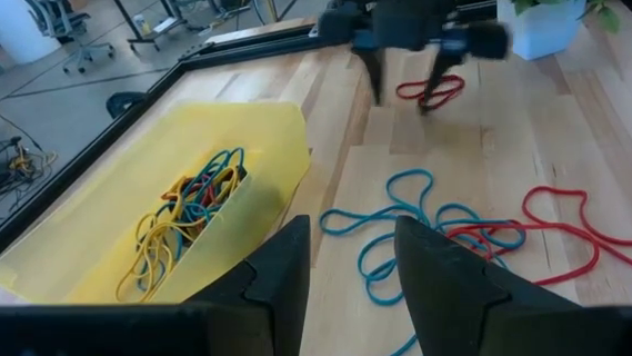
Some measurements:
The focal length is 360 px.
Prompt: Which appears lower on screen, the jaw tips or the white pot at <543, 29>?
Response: In the image, the jaw tips appear lower than the white pot at <543, 29>.

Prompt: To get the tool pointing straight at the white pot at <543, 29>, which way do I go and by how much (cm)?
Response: Move 22.8 cm right and 6.4 cm up.

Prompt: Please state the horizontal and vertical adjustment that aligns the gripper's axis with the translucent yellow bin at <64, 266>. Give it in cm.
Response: Adjust 25.7 cm left and 15.0 cm down.

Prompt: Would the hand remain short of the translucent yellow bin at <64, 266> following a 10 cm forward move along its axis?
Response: Yes.

